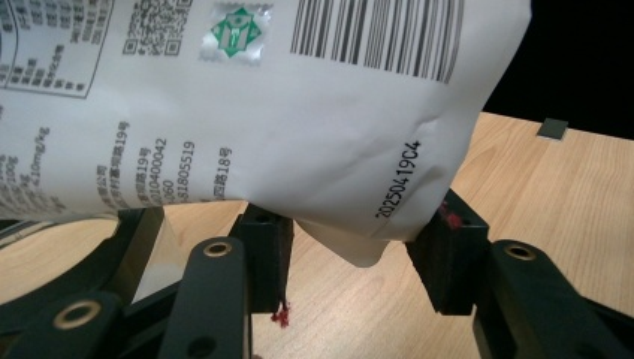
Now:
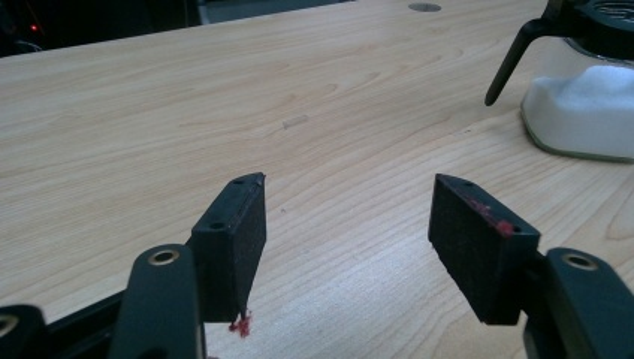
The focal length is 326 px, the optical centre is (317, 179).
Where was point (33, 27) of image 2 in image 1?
out of view
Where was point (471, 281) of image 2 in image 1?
on the gripper
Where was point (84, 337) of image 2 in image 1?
on the gripper
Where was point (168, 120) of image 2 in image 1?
out of view
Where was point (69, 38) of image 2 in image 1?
out of view
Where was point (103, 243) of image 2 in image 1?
out of view
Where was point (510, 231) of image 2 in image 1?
on the gripper
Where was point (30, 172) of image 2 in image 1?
out of view
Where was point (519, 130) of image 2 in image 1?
out of view
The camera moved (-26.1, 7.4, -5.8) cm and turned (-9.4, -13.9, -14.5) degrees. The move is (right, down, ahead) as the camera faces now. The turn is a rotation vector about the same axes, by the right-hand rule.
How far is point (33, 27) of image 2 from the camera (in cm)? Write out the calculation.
Match in image 1: out of view, so can't triangulate
Depth by eye ~ 135.7 cm
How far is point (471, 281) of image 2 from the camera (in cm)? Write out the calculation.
Match in image 1: it moves with the camera, so can't triangulate
Depth by eye ~ 7.9 cm
